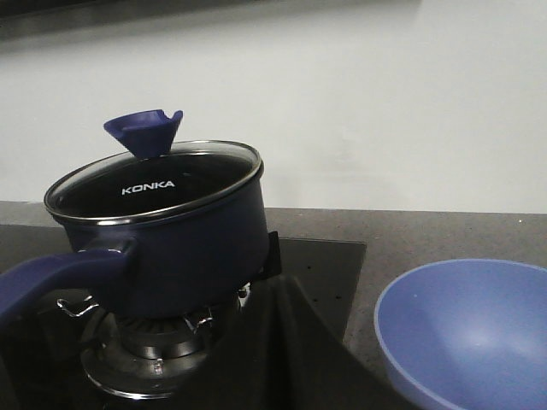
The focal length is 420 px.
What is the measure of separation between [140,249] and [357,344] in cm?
19.4

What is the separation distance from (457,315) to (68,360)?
319 millimetres

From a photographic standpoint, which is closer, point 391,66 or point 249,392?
point 249,392

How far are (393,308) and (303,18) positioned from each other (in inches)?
14.75

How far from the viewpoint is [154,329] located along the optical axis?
1.098 feet

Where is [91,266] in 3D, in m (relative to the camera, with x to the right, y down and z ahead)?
(-0.105, 0.040, 0.239)

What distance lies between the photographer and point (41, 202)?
73.8cm

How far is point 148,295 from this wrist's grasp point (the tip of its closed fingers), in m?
0.19

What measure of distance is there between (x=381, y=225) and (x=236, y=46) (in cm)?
30.1

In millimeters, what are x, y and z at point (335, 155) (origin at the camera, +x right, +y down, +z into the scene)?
(81, -57, 579)

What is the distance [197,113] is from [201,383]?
566 mm

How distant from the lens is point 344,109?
552 mm

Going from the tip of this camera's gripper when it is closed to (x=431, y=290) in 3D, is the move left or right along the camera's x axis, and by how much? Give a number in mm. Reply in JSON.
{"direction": "right", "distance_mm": 121}

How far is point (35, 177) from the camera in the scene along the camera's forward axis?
2.348ft

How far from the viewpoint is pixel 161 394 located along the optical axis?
0.31m

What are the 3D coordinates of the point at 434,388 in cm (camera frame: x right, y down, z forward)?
(10.8, 13.2, 29.0)

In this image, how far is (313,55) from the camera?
0.54 metres

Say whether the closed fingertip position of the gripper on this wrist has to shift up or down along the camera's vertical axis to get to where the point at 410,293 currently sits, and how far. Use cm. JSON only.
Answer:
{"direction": "down", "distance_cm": 4.4}

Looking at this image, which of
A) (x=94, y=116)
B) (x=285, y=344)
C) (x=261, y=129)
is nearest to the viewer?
(x=285, y=344)

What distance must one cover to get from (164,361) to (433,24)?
457 millimetres

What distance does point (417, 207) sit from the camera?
22.82 inches

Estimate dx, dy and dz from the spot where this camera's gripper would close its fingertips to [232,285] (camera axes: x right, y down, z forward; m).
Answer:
(-0.034, 0.035, 0.193)

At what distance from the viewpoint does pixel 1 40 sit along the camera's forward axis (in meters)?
0.63

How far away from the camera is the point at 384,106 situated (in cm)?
53.9

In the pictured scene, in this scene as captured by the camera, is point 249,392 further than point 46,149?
No

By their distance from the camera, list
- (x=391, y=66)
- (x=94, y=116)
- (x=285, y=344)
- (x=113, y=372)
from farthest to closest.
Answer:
1. (x=94, y=116)
2. (x=391, y=66)
3. (x=113, y=372)
4. (x=285, y=344)
